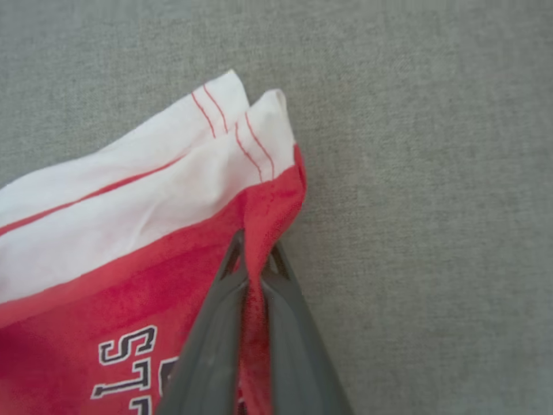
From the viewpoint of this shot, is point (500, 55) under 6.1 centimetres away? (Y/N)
N.
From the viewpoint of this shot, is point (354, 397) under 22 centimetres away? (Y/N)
Y.
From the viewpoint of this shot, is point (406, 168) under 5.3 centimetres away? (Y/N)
N.
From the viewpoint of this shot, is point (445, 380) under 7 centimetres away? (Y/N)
N.
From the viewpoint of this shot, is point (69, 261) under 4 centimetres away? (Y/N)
N.
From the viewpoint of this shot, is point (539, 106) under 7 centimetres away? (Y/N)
N.
